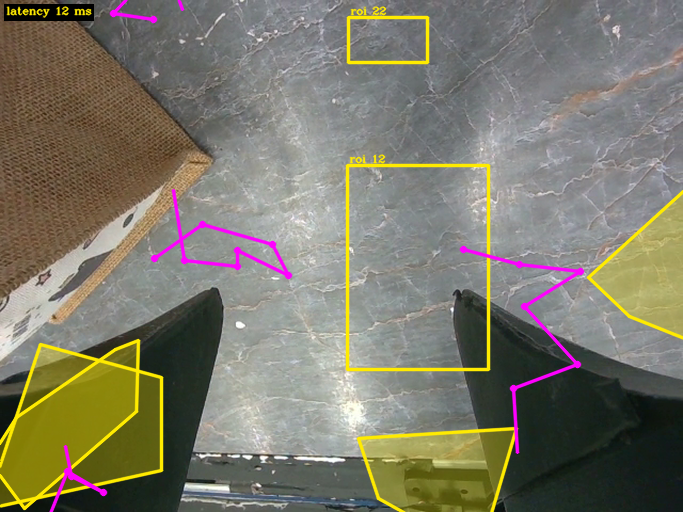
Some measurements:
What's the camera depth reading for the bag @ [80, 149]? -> 20 cm
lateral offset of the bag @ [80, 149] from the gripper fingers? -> left 12 cm
